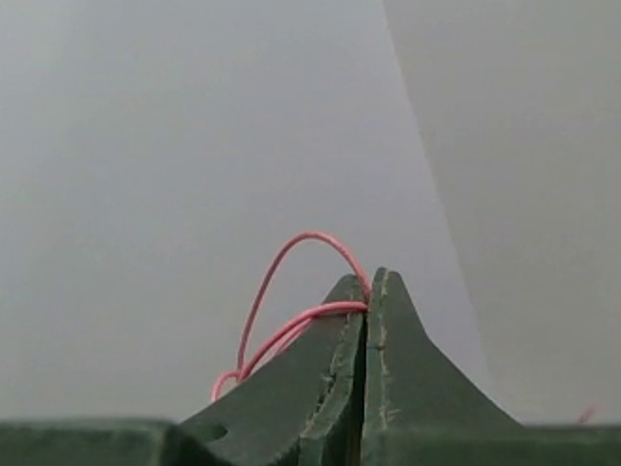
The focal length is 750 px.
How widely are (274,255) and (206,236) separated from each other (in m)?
0.079

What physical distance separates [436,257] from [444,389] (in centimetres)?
84.7

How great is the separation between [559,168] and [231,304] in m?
0.371

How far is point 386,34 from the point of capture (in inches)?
33.78

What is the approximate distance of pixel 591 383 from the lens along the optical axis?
0.797 meters

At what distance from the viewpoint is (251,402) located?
87 millimetres

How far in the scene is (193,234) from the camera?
0.794 meters

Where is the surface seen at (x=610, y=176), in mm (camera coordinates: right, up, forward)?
(272, 51, 650)

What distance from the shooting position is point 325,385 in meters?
0.091

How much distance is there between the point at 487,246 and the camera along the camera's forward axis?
0.864 metres

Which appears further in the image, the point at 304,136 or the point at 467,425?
the point at 304,136

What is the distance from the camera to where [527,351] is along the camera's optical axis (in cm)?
88.1

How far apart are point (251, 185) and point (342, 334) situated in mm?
711

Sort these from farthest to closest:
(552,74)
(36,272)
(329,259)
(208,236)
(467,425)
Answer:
(329,259)
(208,236)
(36,272)
(552,74)
(467,425)

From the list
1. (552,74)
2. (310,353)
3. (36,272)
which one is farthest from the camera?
(36,272)

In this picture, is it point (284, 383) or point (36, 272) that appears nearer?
point (284, 383)

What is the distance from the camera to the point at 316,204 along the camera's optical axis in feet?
2.780

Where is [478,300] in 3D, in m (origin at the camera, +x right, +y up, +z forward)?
(0.212, -0.085, 0.928)

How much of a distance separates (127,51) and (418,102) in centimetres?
32.6

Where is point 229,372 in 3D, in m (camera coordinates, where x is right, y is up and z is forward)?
(-0.085, -0.149, 0.824)

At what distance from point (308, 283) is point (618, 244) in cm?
34.5

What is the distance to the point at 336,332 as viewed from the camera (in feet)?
0.362

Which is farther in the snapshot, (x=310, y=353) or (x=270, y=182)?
(x=270, y=182)
